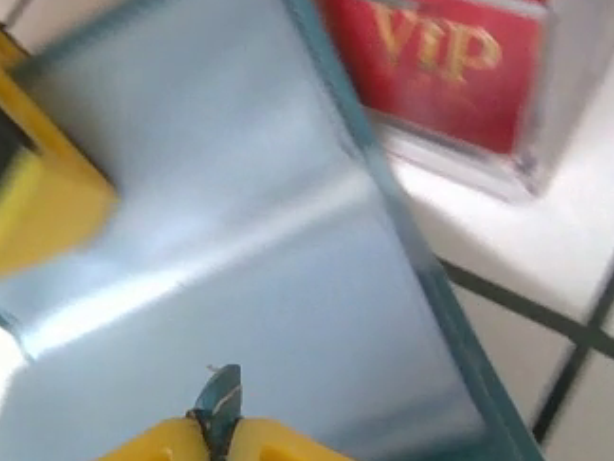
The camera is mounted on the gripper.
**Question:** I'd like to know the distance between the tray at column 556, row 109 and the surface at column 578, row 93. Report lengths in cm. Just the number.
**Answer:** 1.2

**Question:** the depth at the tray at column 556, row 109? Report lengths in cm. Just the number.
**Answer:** 15.7

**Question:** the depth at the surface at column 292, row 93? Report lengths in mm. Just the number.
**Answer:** 164

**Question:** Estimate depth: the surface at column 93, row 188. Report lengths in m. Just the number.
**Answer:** 0.156

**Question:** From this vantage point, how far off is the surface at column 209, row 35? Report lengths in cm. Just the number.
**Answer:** 15.3

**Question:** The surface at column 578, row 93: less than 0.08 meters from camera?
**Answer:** no

